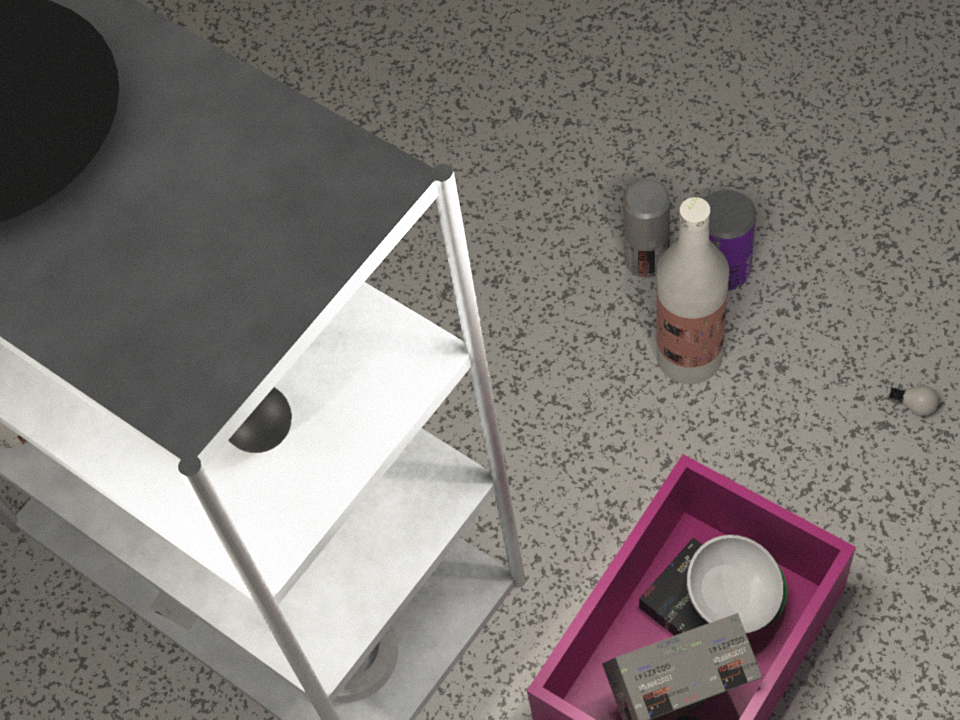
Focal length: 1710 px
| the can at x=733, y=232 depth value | 190 centimetres. |
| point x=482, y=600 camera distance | 183 centimetres. |
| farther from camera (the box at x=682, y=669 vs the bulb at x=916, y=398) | The bulb. |
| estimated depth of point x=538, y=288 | 203 centimetres. |
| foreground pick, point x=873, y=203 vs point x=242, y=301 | Point x=242, y=301. |
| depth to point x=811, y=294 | 199 centimetres. |
